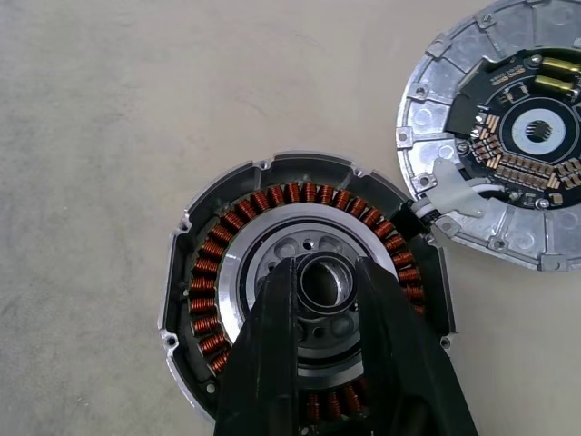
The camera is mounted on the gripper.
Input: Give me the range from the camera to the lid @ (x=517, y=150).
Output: About 12.4 cm.
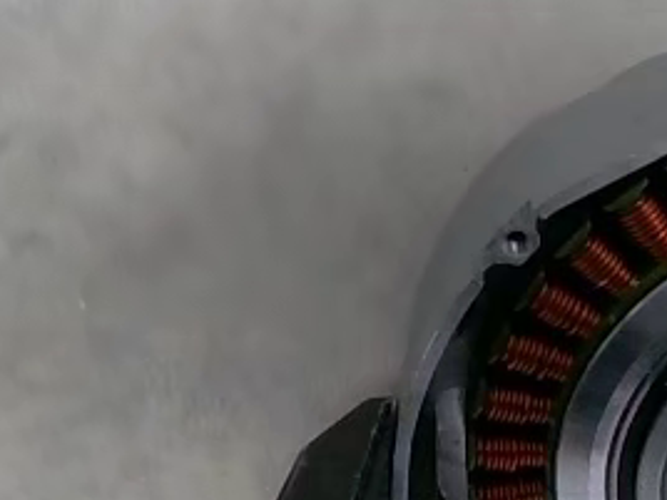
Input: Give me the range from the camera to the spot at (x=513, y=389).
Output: About 9.3 cm.
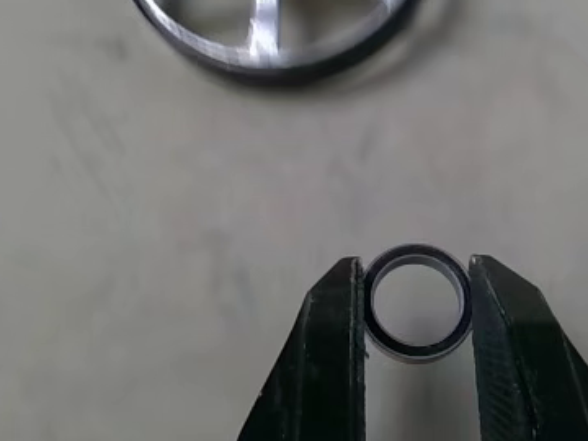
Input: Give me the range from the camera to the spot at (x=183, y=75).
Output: About 16.2 cm.
